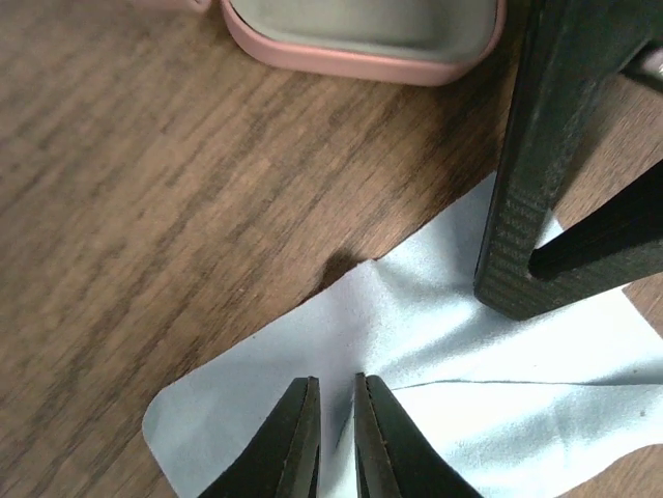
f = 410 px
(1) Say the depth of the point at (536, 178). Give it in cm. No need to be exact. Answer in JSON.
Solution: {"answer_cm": 8}
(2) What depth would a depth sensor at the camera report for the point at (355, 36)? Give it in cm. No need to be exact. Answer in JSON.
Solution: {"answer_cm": 11}
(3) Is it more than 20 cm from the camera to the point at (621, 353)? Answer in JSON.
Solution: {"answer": false}
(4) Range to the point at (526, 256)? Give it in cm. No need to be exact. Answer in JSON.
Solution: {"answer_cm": 9}
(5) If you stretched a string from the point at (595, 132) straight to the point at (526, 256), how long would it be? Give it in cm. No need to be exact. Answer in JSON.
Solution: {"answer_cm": 6}
